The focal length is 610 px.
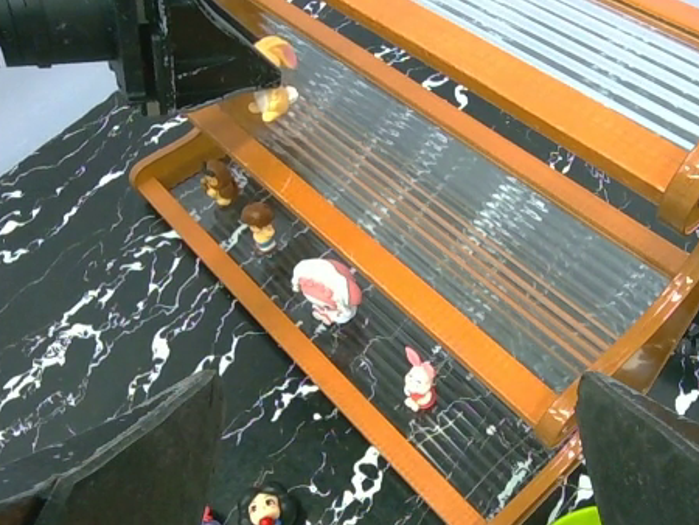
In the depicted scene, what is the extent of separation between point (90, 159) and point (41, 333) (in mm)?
227

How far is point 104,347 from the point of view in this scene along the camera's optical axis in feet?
1.796

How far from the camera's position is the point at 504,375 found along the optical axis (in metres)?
0.308

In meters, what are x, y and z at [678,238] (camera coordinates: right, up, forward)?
(0.306, 0.023, 0.542)

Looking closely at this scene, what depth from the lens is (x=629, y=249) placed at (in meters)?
0.355

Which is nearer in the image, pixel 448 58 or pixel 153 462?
pixel 153 462

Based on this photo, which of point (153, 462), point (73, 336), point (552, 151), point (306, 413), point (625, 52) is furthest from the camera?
point (552, 151)

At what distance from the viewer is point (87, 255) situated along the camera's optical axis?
61.9cm

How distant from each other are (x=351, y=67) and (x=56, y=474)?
1.492 feet

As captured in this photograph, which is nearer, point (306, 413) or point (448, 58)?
point (448, 58)

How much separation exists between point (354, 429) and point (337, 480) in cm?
4.2

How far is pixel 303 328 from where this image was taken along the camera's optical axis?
53.1 centimetres

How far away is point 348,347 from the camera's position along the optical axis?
0.513 metres

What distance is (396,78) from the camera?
0.474 m

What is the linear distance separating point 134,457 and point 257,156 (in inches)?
13.89

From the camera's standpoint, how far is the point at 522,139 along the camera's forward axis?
649 millimetres

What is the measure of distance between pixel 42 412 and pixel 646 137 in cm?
49.9

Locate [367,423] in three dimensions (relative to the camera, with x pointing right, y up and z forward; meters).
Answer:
(0.013, -0.119, 0.443)

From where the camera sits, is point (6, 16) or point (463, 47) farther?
point (6, 16)

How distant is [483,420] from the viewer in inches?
17.95

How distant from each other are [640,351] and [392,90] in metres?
0.273

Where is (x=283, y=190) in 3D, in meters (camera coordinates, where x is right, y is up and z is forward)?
(-0.043, 0.047, 0.413)

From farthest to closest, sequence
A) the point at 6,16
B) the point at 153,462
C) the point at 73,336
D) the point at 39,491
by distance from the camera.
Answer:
the point at 73,336 > the point at 6,16 > the point at 153,462 > the point at 39,491
